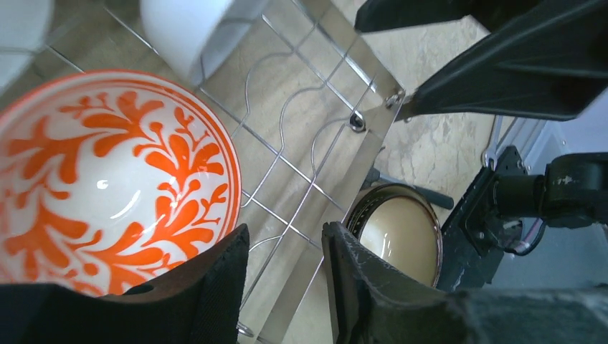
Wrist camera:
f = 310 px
Check if the surface at (388, 201) is closer to camera than the surface at (221, 235).
1) No
2) Yes
-> 1
What's the z-distance of the surface at (167, 250) from the camera?
1) 11 cm
2) 18 cm
-> 2
The surface at (388, 201) to the surface at (71, 215), how far?
1) 39 cm
2) 67 cm
3) 22 cm
4) 13 cm
-> 3
How far is the surface at (536, 87) from where the picture was taken?
1) 24 cm
2) 14 cm
3) 8 cm
4) 4 cm
-> 2
please estimate depth for the surface at (260, 259)
1) 28 cm
2) 6 cm
3) 17 cm
4) 10 cm
-> 1
Determine whether the surface at (199, 216) is positioned farther from the camera than the surface at (71, 215).
1) No
2) Yes
-> 2
